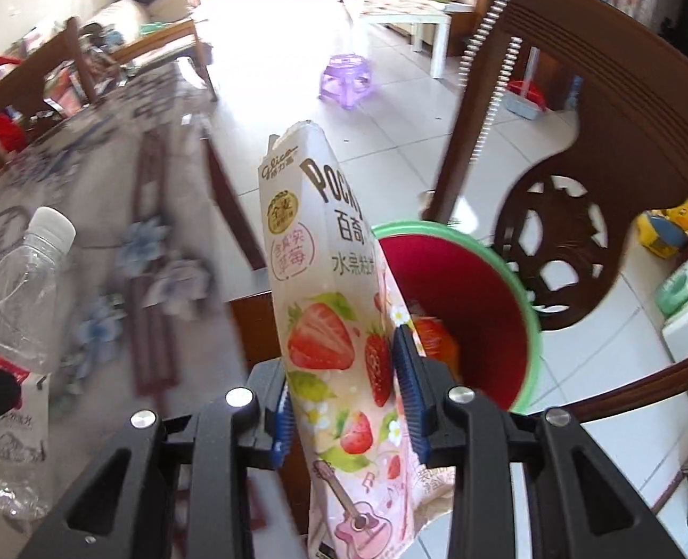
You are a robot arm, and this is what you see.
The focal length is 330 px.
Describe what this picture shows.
A black two-fingered gripper holds up a Pocky package with strawberries on it, beside a table with a floral covering, with wooden chairs and a red, green-rimmed bin on a tiled floor.
how far apart the bin @ (481, 301) and the pink snack box @ (340, 343)
Answer in centimetres. Tell me briefly.
Roughly 32.7 cm in a straight line.
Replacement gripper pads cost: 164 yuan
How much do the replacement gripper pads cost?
164 yuan
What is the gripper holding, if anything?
It is holding a Pocky snack package decorated with strawberries.
